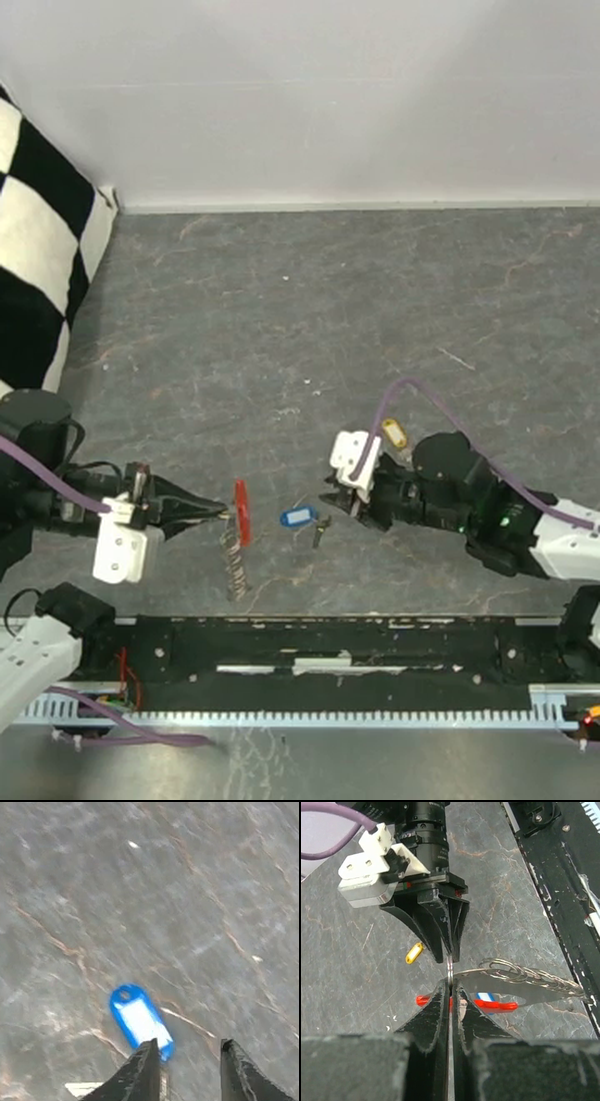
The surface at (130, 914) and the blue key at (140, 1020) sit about 6.7 cm from each other.
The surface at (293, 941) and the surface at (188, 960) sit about 6.9 cm from each other.
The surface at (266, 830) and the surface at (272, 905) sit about 5.7 cm from each other.
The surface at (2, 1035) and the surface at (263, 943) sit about 15.9 cm from each other.
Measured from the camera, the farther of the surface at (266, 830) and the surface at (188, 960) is the surface at (266, 830).
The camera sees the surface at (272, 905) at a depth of 29.7 cm.
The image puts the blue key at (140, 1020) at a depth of 25.7 cm.
